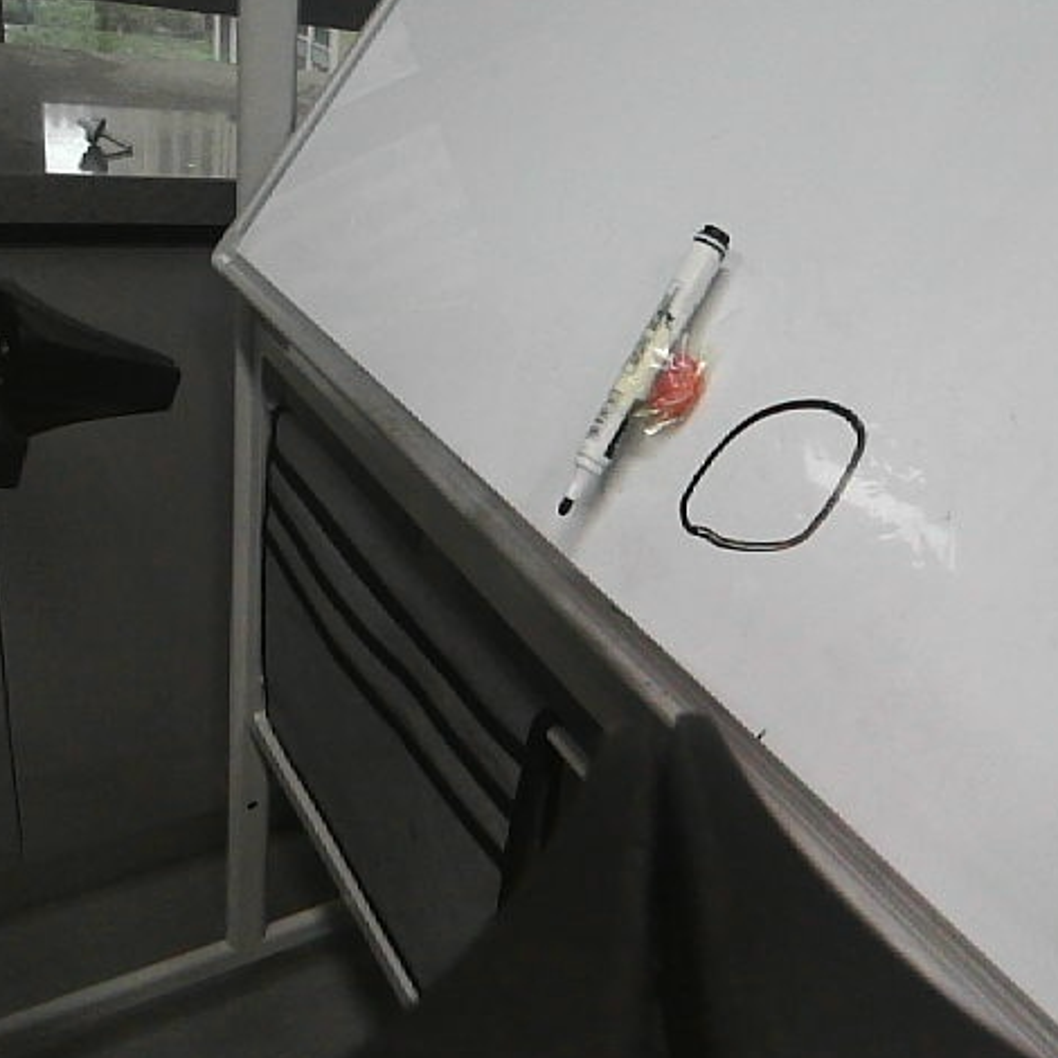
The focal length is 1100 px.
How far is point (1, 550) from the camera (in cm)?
100.9
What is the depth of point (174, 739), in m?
1.231
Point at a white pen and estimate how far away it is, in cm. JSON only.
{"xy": [685, 293], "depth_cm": 47.5}
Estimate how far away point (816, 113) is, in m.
0.479
